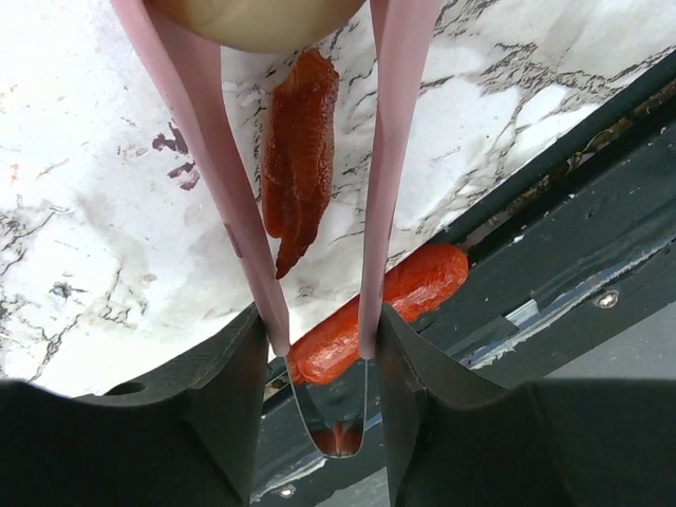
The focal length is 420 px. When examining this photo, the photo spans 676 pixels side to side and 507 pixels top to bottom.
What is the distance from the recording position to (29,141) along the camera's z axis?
109mm

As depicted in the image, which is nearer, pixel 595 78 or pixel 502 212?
pixel 595 78

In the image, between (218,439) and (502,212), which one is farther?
(502,212)

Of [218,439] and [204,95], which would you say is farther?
[204,95]

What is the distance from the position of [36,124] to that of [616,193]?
0.202 m

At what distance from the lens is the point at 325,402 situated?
9.15 inches

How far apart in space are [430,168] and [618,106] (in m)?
0.074

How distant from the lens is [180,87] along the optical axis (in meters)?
0.092

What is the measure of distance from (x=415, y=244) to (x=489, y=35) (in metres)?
0.076

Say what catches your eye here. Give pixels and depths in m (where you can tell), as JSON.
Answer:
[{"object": "dark rail", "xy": [592, 211], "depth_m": 0.173}, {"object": "red sausage", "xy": [301, 158], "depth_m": 0.108}, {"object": "tan ball", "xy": [255, 14]}, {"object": "counter", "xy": [96, 211], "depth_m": 0.126}]

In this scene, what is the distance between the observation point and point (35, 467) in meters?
0.036

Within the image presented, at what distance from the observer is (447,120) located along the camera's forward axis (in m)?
0.130

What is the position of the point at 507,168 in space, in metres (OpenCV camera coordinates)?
(0.059, -0.032, 0.147)

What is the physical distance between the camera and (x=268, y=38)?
78 mm

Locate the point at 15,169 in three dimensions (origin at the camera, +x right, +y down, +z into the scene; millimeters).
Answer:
(-90, -25, 113)

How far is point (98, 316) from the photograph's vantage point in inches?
6.10

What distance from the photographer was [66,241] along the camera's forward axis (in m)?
0.131

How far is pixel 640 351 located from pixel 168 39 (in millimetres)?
307
